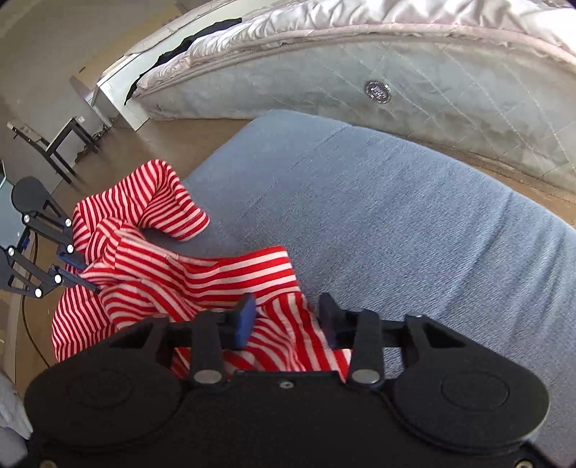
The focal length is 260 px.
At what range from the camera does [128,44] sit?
236.7cm

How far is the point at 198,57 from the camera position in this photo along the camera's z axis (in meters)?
0.603

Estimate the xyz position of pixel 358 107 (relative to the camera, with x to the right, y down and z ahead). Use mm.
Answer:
(123, -215, 407)

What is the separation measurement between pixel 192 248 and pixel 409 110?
13.81 inches

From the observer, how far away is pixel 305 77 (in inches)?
16.52

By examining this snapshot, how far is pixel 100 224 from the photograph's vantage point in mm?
230

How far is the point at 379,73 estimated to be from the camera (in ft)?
1.041

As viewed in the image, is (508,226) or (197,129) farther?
(197,129)

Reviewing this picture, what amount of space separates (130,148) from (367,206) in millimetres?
1416

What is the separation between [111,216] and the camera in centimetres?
24.4

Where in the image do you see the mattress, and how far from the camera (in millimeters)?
(450,104), 279 millimeters

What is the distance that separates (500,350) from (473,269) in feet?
0.185

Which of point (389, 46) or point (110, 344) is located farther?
point (389, 46)

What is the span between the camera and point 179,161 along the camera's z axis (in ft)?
2.383

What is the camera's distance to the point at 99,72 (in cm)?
229.6

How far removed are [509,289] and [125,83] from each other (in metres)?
1.809

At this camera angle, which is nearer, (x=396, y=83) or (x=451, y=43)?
(x=451, y=43)

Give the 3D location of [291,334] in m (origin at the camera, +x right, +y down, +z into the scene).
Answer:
(0.003, 0.062, 0.157)

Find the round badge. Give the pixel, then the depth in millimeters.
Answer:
(377, 92), 350 millimeters
